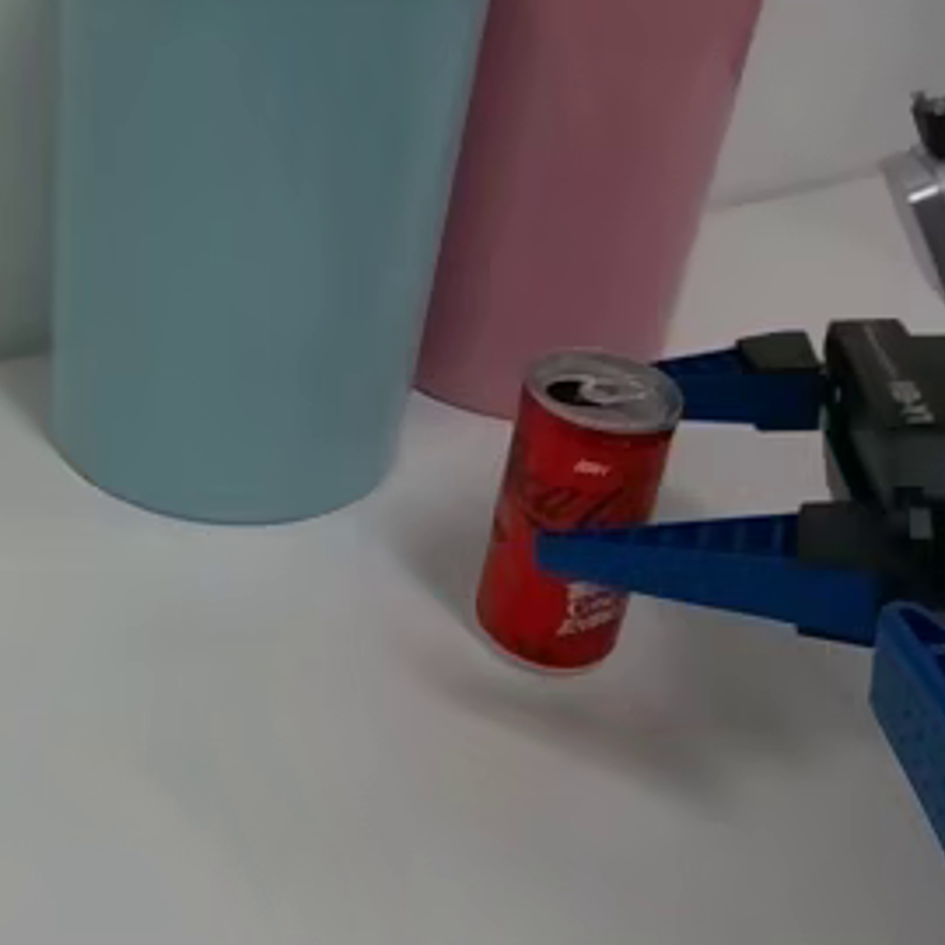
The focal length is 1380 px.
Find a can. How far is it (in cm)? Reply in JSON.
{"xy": [586, 439], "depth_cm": 40.2}
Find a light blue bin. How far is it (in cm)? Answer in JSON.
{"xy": [257, 134], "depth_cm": 43.3}
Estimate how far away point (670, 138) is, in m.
0.56
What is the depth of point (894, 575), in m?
0.33
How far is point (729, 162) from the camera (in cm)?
87.8
